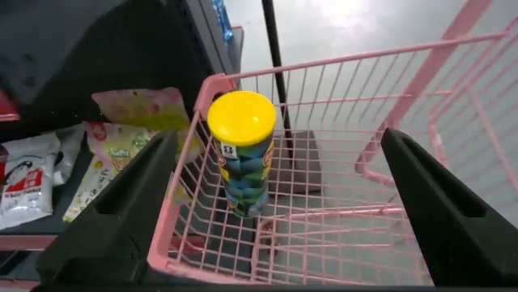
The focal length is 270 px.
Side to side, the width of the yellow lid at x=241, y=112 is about 7.0 cm.
